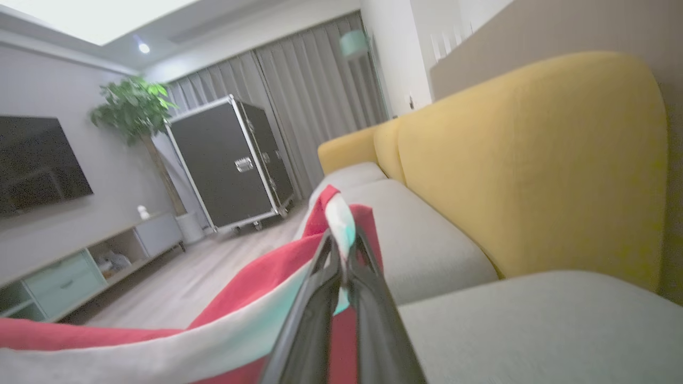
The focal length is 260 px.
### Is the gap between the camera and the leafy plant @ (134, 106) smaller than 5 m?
yes

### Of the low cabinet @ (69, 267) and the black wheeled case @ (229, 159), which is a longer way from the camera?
the black wheeled case

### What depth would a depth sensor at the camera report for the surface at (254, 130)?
2.62 m

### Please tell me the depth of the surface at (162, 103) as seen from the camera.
2.90 m

